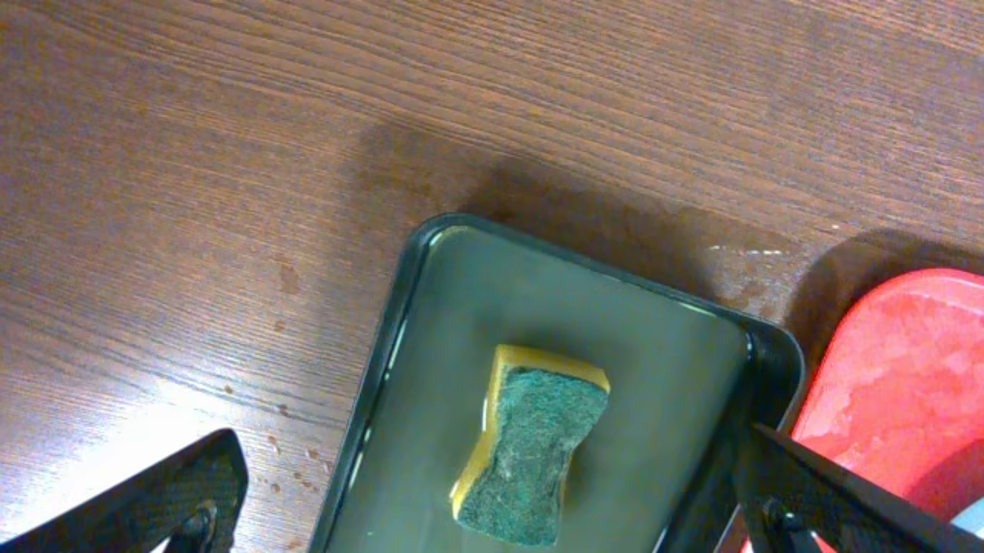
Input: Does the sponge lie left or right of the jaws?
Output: Right.
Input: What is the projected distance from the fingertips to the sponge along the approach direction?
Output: Approximately 11.4 cm.
